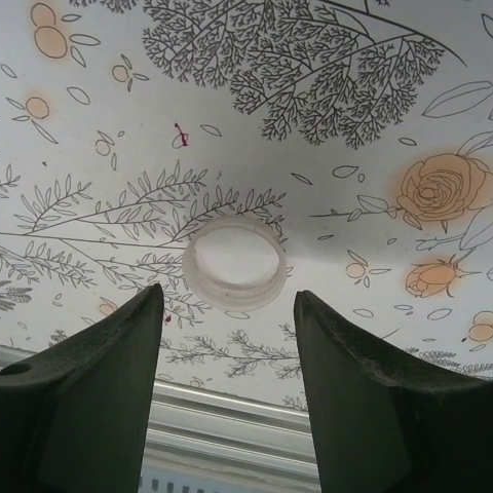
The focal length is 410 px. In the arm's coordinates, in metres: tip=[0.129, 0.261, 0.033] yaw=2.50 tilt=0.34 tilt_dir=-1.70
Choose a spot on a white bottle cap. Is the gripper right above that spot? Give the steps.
White bottle cap: at (233, 263)
Going straight down, the gripper lands at: (239, 258)
Gap right in the image: about -0.002 m
Gap up in the image: about -0.002 m
Image right, in the arm's axes = (cos(yaw), sin(yaw)) = (cos(2.50), sin(2.50)) = (-0.801, 0.598)
Image up, in the arm's axes = (-sin(yaw), cos(yaw)) = (-0.598, -0.801)
Move = gap right * image right + gap up * image up = -0.002 * (-0.801, 0.598) + (-0.002) * (-0.598, -0.801) = (0.003, 0.000) m
Goal = tip + move = (0.129, 0.261) + (0.003, 0.000) = (0.132, 0.261) m
Length of the move = sqrt(0.003^2 + 0.000^2) = 0.003 m
Lined up (within 0.02 m)? 0.003 < 0.02, so yes
